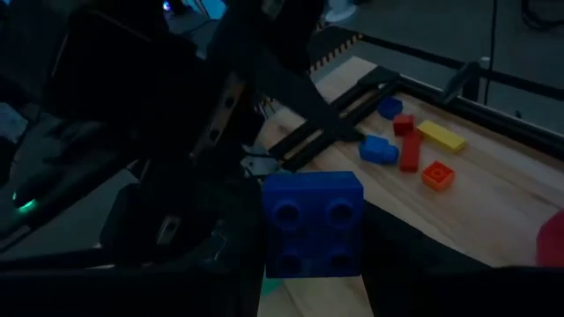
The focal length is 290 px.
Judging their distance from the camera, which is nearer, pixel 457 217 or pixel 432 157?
pixel 457 217

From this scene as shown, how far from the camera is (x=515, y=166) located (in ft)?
1.26

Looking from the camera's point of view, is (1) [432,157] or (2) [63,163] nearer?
(1) [432,157]

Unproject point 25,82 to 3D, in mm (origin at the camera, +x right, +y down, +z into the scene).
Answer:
(-107, -32, 117)

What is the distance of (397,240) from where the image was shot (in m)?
0.07

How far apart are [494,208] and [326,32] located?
253.9 cm

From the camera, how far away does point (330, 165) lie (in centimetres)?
50.9

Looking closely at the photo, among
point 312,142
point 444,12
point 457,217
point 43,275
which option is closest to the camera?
point 43,275

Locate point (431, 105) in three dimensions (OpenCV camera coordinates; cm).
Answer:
(26.2, -9.7, 50.5)

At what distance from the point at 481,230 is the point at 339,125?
0.34m

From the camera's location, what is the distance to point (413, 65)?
73.55 inches

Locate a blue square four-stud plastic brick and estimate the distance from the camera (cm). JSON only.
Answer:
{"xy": [313, 222], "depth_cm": 9.0}

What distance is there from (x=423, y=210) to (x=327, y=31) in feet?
8.30

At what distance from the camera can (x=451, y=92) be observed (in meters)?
0.47

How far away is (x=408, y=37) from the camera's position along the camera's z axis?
2085mm

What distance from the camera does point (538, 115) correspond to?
1.31 meters

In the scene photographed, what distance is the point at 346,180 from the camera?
9.4cm

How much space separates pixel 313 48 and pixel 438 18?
97.2 cm
